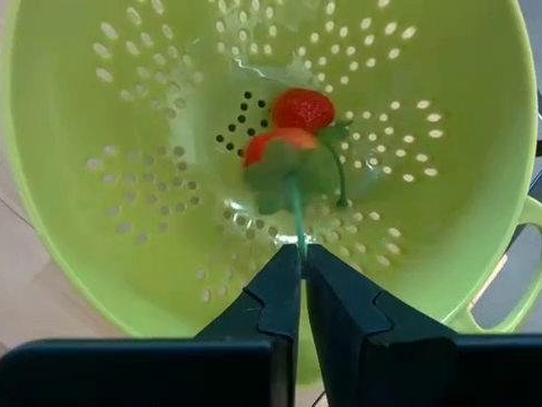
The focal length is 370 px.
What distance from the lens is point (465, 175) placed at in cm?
13.8

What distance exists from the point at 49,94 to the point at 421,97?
13.1 centimetres

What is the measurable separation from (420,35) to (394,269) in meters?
0.090

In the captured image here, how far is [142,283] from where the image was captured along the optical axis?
10.9 cm

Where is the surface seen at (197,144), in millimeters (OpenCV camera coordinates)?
(-30, -24, 148)

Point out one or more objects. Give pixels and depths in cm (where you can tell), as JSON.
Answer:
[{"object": "lime-green colander", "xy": [119, 215], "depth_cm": 11.5}, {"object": "red berry", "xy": [279, 144]}]

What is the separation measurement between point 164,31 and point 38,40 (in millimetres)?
50

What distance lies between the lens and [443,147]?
146 mm

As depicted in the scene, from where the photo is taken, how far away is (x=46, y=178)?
0.089 metres

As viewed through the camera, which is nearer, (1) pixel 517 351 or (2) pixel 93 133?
(1) pixel 517 351

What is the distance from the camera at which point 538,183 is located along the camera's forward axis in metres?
0.174

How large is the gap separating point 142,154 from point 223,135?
3.5 cm

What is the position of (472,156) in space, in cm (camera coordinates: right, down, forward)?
(7.5, -1.7, 13.6)

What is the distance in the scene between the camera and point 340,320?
70mm

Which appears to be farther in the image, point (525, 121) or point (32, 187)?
point (525, 121)

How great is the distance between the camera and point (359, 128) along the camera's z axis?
0.165 m

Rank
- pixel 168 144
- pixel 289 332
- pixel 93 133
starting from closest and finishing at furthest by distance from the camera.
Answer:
pixel 289 332, pixel 93 133, pixel 168 144

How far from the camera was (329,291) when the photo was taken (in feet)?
0.251
